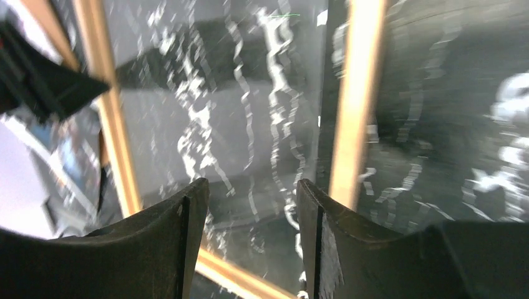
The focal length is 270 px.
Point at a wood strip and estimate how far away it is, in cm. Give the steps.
Location: (357, 118)
Opposite edges: (339, 101), (370, 105)
Span in pixels = √((370 - 339)² + (105 - 101)²) = 31 px
True span ≈ 2.1 cm
Distance = focal length × true span / span in pixels = 270 × 2.1 / 31 = 18.3 cm
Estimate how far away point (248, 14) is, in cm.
21.4
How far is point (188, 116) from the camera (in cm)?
29.2
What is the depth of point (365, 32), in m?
0.168
